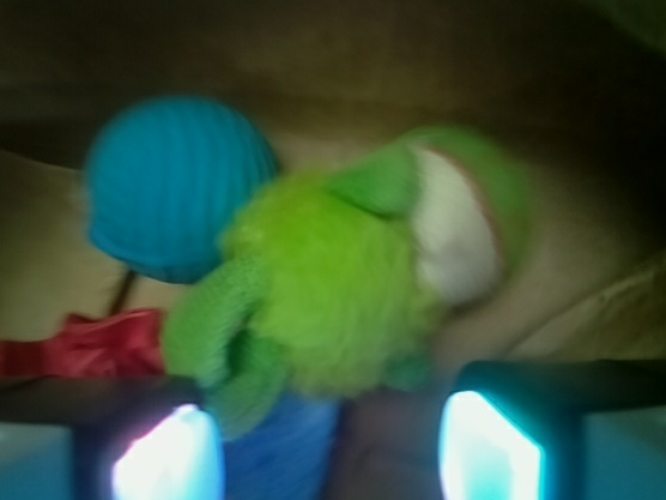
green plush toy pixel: (337, 291)
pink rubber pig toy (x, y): pink rubber pig toy not visible
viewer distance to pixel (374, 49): 3.4 inches
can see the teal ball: true
